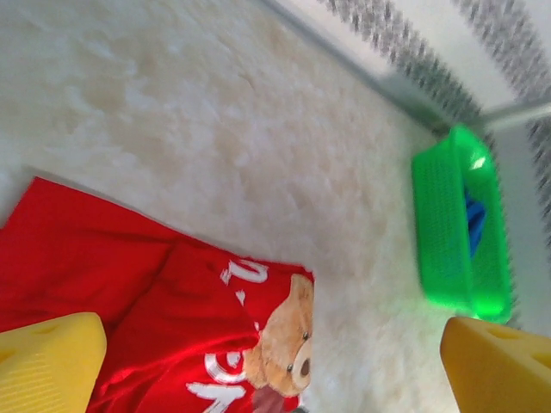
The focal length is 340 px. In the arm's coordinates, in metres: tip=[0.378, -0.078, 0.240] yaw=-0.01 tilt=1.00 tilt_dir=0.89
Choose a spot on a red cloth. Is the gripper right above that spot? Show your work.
Red cloth: at (181, 303)
Spot straight below the gripper: (61, 310)
Offset right in the image ≈ 0.074 m
Offset up in the image ≈ 0.007 m
Image right, in the arm's axes = (cos(yaw), sin(yaw)) = (cos(-0.01), sin(-0.01)) = (1.000, -0.010)
Image up, in the arm's axes = (-sin(yaw), cos(yaw)) = (0.010, 1.000)
Move = offset right · image right + offset up · image up = 0.074 · (1.000, -0.010) + 0.007 · (0.010, 1.000) = (0.074, 0.006) m
Target = tip + move = (0.378, -0.078) + (0.074, 0.006) = (0.452, -0.072) m
Length of the move = √(0.074² + 0.006²) = 0.074 m
Lined up (within 0.02 m)? 0.074 ≥ 0.02, so no
